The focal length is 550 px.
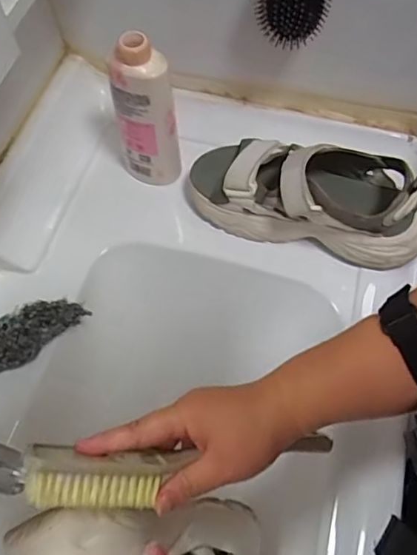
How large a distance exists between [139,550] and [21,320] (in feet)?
0.790

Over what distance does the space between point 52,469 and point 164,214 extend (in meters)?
0.335

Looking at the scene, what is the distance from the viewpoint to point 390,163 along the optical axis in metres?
0.540

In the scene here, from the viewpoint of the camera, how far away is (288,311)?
0.620 metres

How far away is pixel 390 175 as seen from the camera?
21.93 inches

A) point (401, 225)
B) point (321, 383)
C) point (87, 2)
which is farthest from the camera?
point (87, 2)

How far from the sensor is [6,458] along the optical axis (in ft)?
1.402

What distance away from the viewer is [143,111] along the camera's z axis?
535mm

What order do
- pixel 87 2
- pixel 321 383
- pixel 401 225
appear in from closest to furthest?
pixel 321 383
pixel 401 225
pixel 87 2

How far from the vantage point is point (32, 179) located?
62.3 cm

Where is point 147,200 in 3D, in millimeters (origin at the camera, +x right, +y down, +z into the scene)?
(-72, -94, 645)

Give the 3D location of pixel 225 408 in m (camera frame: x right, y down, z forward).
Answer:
(0.012, 0.087, 0.409)

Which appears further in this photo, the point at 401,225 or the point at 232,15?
the point at 232,15

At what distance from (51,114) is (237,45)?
0.243m

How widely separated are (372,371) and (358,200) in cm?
25.3

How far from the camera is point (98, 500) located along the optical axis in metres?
0.384

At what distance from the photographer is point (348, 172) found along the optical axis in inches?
22.80

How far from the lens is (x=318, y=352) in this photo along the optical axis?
1.357 feet

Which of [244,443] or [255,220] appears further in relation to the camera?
[255,220]

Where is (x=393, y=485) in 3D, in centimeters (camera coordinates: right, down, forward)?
(15.7, 17.0, 50.4)

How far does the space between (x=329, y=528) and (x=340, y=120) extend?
426mm

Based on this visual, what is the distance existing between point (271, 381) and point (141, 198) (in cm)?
30.5
